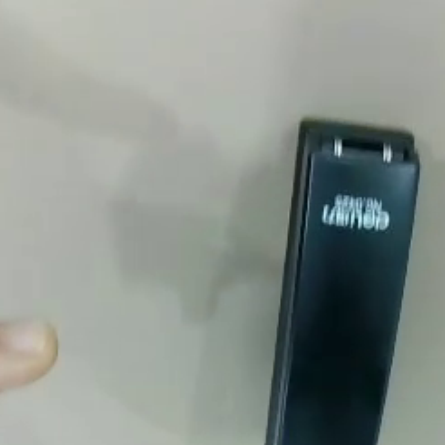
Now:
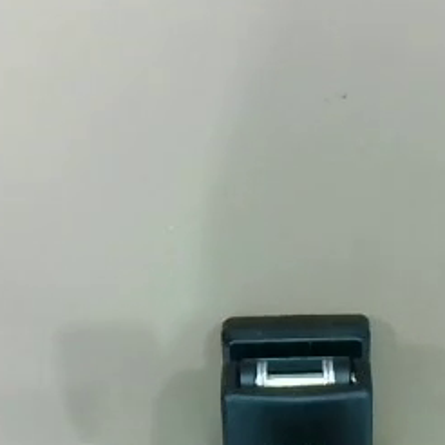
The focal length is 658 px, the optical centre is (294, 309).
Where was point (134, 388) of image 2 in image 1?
[215, 180]
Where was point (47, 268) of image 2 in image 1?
[157, 73]
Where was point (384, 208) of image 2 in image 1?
[432, 47]
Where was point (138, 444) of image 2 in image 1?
[210, 232]
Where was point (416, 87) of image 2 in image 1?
out of view
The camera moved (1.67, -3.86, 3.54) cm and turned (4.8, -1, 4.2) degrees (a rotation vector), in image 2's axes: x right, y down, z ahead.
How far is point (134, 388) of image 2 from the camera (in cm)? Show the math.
Match in image 1: (215, 180)
Lens distortion: small
Corrected for the turn = (215, 180) rotated by (-4.8, 1, -4.2) degrees = (220, 242)
Disparity in y = 242 − 388 = -146 px
Pixels from centre = 242 − 309 = -67 px
Depth = (focal length × move down − pixels from centre × move ahead) ÷ disparity = (658 × (-3.86) − (-67) × 3.54) ÷ (-146) = (-2539.88 − (-237.18)) ÷ (-146) = -2302.7 ÷ (-146) = 15.8 cm
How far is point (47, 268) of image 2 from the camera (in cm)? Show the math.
Match in image 1: (157, 73)
Lens distortion: too large to triangulate
Depth ≈ 14.2 cm
